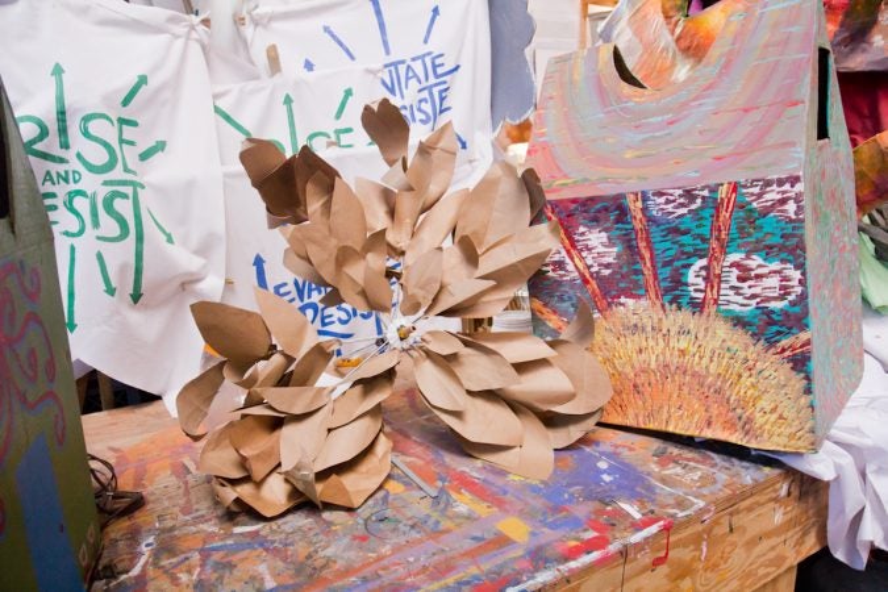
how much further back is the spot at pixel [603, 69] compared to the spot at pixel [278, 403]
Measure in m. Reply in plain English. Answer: The spot at pixel [603, 69] is more remote from the camera than the spot at pixel [278, 403] by 0.28 m.
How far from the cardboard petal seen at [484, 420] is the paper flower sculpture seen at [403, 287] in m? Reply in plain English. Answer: The actual distance between the paper flower sculpture seen at [403, 287] and the cardboard petal seen at [484, 420] is close to 0.25 m.
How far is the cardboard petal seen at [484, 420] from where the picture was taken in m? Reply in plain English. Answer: In camera coordinates, the cardboard petal seen at [484, 420] has a depth of 1.23 m.
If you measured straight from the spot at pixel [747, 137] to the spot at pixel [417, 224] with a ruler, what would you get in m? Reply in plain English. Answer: In the real scene, the spot at pixel [747, 137] and the spot at pixel [417, 224] are separated by 0.56 m, point to point.
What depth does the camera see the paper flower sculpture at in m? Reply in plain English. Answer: Along the camera's viewing axis, the paper flower sculpture is 1.27 m out.
